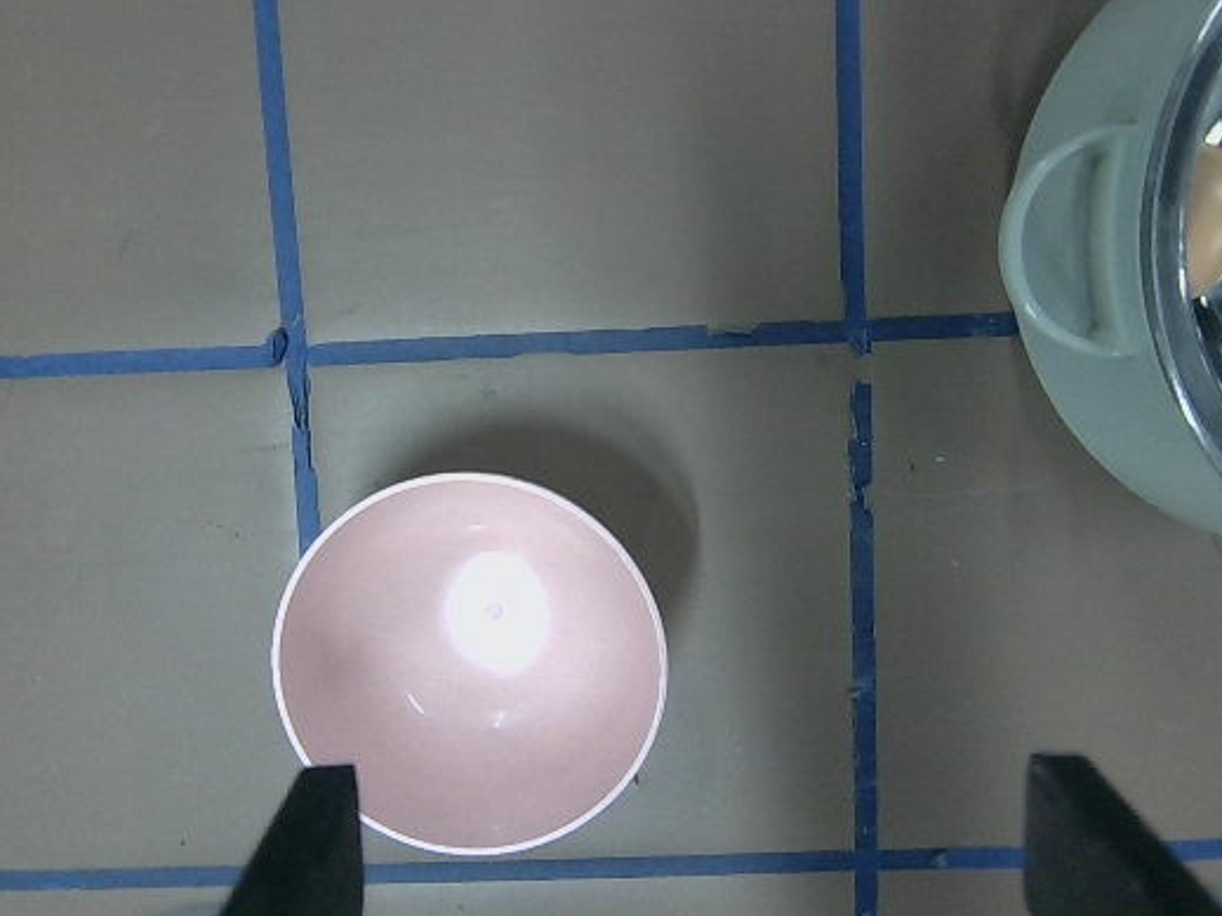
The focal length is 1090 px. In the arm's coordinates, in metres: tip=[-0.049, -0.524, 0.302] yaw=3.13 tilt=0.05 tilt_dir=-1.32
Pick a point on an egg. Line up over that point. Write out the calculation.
Egg: at (1218, 217)
Where the gripper would land: (645, 486)
Gap right in the picture: about 0.198 m
Gap up in the picture: about 0.102 m
Picture right, in the arm's axes = (cos(yaw), sin(yaw)) = (cos(3.13), sin(3.13)) = (-1.000, 0.012)
Picture up, in the arm's axes = (-sin(yaw), cos(yaw)) = (-0.012, -1.000)
Move = gap right * picture right + gap up * picture up = 0.198 * (-1.000, 0.012) + 0.102 * (-0.012, -1.000) = (-0.199, -0.100) m
Target = tip + move = (-0.049, -0.524) + (-0.199, -0.100) = (-0.248, -0.624) m
Length of the move = sqrt((-0.199)^2 + (-0.100)^2) = 0.223 m
Already lined up (within 0.02 m)? 0.223 >= 0.02, so no
